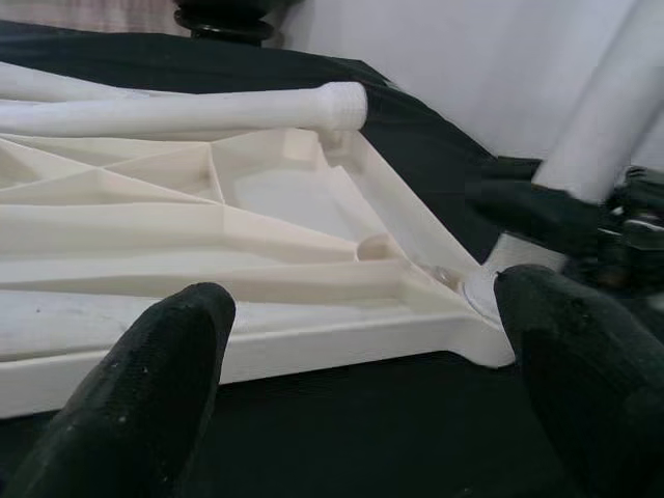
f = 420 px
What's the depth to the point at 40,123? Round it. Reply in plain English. 32 centimeters.
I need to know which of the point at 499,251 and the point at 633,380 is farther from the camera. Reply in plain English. Probably the point at 499,251.
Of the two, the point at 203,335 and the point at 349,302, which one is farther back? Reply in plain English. The point at 349,302 is further away.
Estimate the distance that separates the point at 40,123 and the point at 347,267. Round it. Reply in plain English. Somewhere around 26 centimeters.
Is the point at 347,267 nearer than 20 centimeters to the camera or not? No.
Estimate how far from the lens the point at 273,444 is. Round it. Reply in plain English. 19 centimeters, roughly.
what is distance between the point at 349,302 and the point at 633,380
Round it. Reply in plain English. Around 19 centimeters.
